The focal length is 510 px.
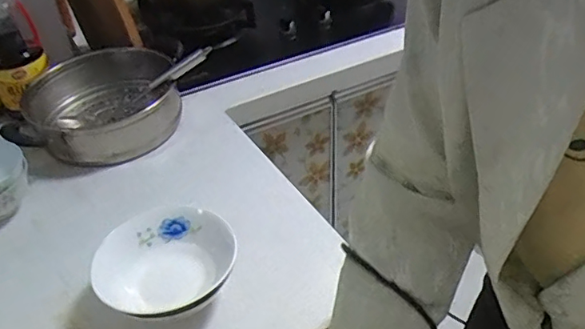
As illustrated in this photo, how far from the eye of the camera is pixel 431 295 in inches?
16.42

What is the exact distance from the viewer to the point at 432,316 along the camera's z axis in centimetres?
42.2

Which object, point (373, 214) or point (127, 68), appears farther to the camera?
point (127, 68)

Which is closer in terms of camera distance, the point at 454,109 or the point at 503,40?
the point at 503,40

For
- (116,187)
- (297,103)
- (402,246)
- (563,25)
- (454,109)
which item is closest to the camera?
(563,25)

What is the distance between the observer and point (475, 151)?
12.06 inches

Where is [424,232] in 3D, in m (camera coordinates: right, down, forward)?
(0.102, 0.053, 0.398)

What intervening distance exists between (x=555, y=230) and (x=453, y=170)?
0.070 meters

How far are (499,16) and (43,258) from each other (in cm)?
67.3

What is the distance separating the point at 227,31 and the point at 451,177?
2.843 feet

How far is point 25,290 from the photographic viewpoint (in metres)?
0.656

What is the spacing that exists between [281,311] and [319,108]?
586 mm

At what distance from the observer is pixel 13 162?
798 millimetres

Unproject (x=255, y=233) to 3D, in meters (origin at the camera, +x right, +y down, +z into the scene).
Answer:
(-0.051, 0.094, 0.701)

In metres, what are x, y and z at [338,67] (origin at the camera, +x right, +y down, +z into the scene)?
(0.096, -0.201, 1.066)

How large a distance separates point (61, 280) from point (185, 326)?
0.209 m

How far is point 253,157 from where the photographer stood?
83.0cm

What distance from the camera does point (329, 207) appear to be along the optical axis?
133.6 centimetres

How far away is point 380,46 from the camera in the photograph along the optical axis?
110.9 centimetres

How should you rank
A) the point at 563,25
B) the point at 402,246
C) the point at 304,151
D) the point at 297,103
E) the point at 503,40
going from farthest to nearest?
the point at 304,151 → the point at 297,103 → the point at 402,246 → the point at 503,40 → the point at 563,25

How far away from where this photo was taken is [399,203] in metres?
0.397

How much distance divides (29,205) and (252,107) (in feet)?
1.383

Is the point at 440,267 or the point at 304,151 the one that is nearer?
the point at 440,267
